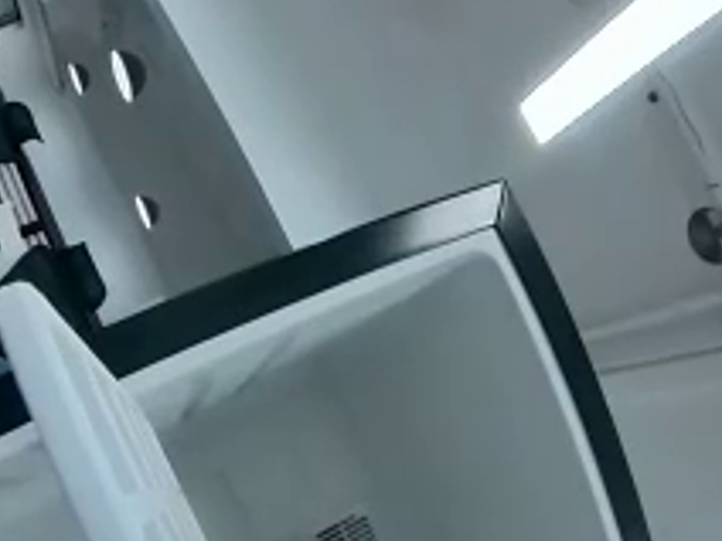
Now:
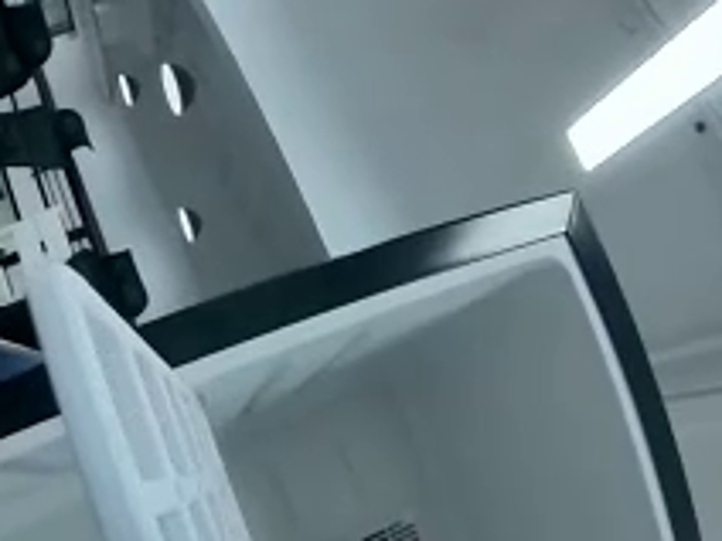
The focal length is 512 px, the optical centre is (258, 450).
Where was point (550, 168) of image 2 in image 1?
[503, 142]
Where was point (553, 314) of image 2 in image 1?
[486, 307]
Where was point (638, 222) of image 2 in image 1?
[590, 196]
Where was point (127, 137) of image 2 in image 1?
[79, 126]
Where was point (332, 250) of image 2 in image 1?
[288, 236]
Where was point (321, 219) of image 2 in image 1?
[278, 203]
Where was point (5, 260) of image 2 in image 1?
out of view
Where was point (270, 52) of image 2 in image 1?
[219, 36]
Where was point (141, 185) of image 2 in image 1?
[95, 174]
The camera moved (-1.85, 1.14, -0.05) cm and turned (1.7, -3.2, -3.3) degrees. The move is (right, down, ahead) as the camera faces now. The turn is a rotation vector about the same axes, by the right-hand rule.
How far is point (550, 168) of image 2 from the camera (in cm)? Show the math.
Match in image 1: (503, 142)
Lens distortion: too large to triangulate
Depth ≈ 211.8 cm
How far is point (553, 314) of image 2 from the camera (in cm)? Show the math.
Match in image 1: (486, 307)
Lens distortion: too large to triangulate
Depth ≈ 23.5 cm
